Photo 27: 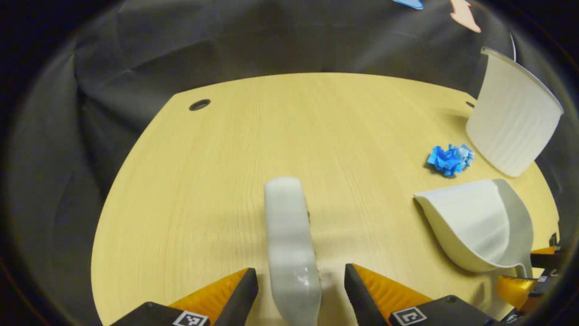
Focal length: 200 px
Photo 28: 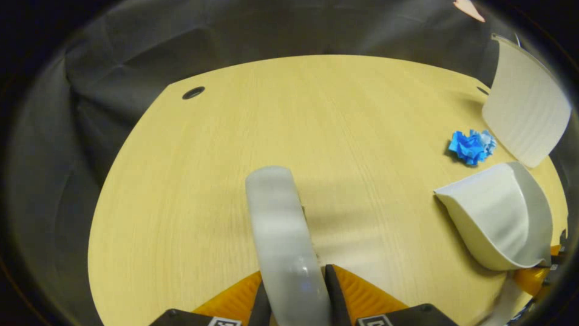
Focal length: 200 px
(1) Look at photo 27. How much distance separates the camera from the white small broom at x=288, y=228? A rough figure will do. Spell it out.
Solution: five inches
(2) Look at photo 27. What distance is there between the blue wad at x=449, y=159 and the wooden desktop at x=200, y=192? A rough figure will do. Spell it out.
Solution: fifteen inches
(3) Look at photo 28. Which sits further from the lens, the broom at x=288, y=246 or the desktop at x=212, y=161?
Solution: the desktop
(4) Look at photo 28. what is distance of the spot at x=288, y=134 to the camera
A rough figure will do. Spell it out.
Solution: ten inches
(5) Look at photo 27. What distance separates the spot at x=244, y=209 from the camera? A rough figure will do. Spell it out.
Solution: nine inches
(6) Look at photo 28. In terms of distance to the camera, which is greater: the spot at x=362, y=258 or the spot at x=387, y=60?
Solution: the spot at x=387, y=60
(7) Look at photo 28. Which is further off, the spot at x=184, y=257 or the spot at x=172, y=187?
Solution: the spot at x=172, y=187
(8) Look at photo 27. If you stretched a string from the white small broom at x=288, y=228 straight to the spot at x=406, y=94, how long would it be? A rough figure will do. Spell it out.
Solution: twenty inches
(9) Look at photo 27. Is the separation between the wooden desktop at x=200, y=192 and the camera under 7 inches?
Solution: no
